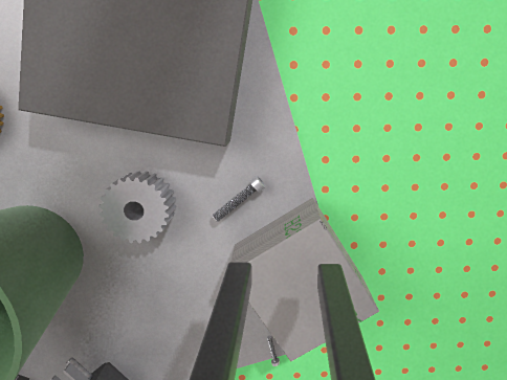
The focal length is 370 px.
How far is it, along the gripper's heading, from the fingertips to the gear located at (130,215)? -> About 0.057 m.
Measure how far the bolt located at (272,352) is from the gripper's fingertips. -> About 0.114 m.
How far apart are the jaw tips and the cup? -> About 0.115 m.
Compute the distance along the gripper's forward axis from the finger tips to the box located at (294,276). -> About 0.034 m.
